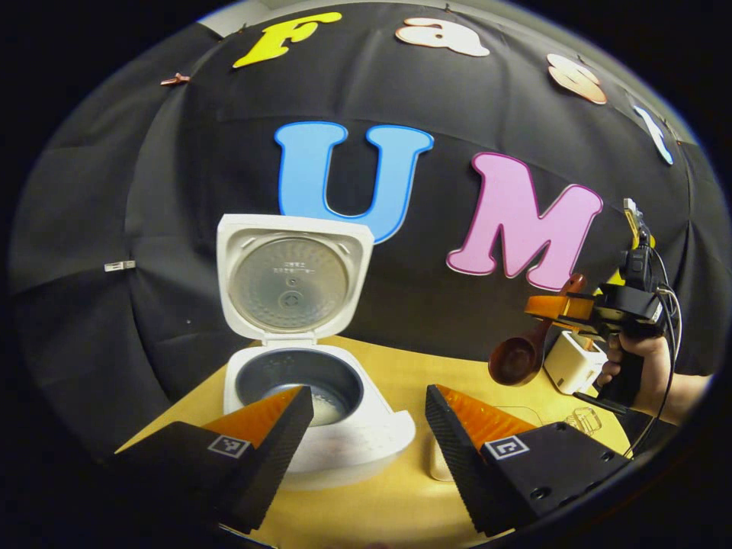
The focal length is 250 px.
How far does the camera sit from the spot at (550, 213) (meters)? 0.423
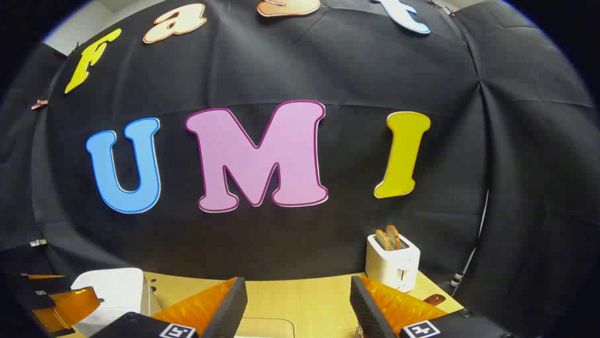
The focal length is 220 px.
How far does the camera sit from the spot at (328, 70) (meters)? 0.490
